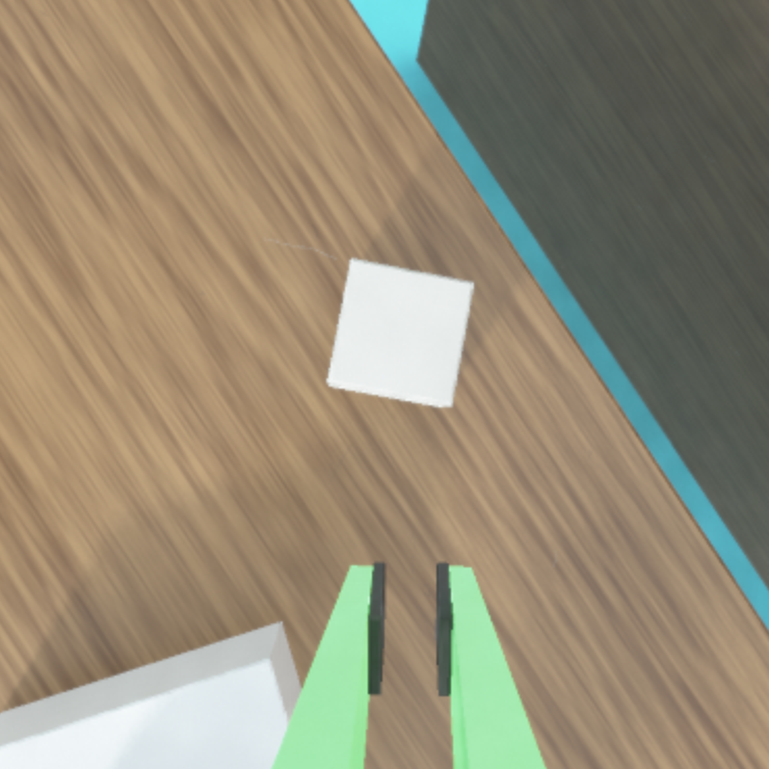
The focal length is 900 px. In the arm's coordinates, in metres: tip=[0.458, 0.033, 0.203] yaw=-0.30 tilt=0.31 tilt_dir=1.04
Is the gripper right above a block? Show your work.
Block: pixel (400, 333)
Going straight down, the gripper lands at: (368, 476)
Error right in the image ≈ 0.009 m
Error up in the image ≈ 0.056 m
Image right, in the arm's axes = (cos(yaw), sin(yaw)) = (cos(-0.30), sin(-0.30)) = (0.955, -0.296)
Image up, in the arm's axes = (-sin(yaw), cos(yaw)) = (0.296, 0.955)
Move = error right * image right + error up * image up = 0.009 * (0.955, -0.296) + 0.056 * (0.296, 0.955) = (0.025, 0.051) m
Goal = tip + move = (0.458, 0.033) + (0.025, 0.051) = (0.483, 0.084) m
Distance to move = sqrt(0.025^2 + 0.051^2) = 0.057 m
Lined up (within 0.02 m)? 0.057 >= 0.02, so no
